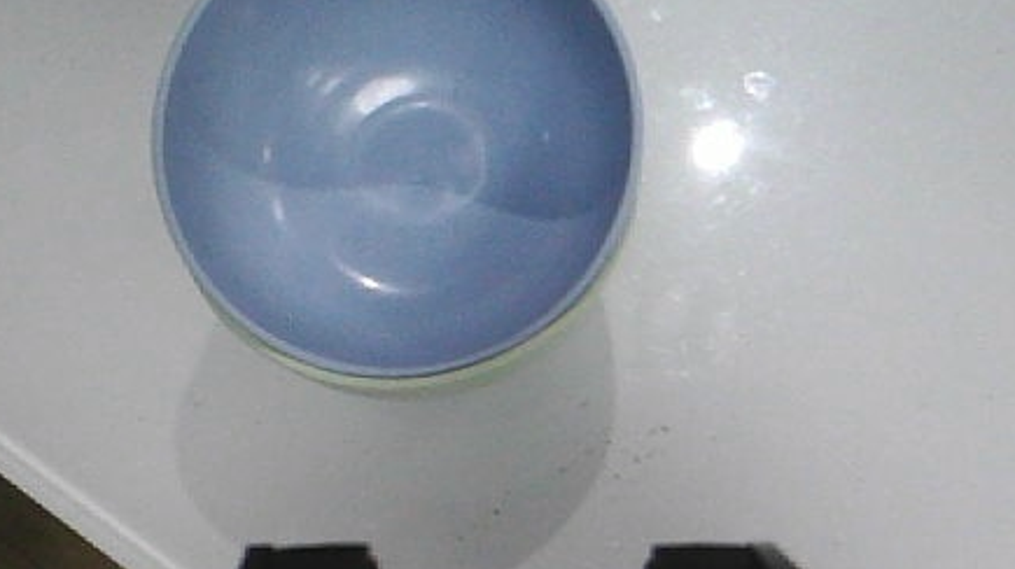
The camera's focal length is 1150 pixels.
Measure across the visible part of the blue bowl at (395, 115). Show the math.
Real size: about 13.3 cm
Edges: (155, 137), (635, 137)
Apparent size = 635 - 155 = 480 px
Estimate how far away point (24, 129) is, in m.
0.421
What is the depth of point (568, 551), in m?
0.341
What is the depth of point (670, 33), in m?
0.414
